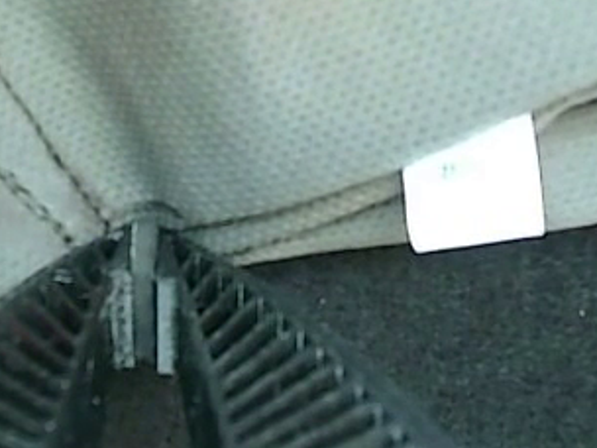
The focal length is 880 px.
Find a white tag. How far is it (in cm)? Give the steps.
Pixel: (476, 181)
Edge pixels: (403, 193), (540, 174)
Apparent span = √((540 − 403)² + (193 − 174)²) = 138 px
Real span ≈ 2.5 cm
Depth = focal length × real span / apparent span = 880 × 2.5 / 138 = 15.9 cm
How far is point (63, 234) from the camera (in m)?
0.146
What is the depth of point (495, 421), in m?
0.171
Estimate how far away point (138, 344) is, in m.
0.145
